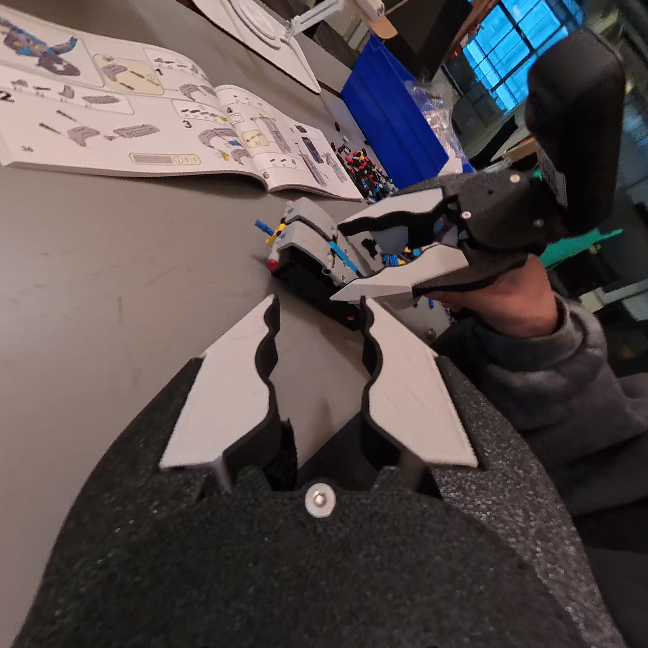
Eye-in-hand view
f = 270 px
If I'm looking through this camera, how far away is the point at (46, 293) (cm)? ~13cm.
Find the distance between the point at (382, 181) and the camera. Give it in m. ~0.48m.
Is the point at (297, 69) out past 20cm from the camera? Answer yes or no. Yes.
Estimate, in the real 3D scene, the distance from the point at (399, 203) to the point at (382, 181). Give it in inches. ~12in.
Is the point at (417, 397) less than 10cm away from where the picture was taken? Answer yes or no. Yes.
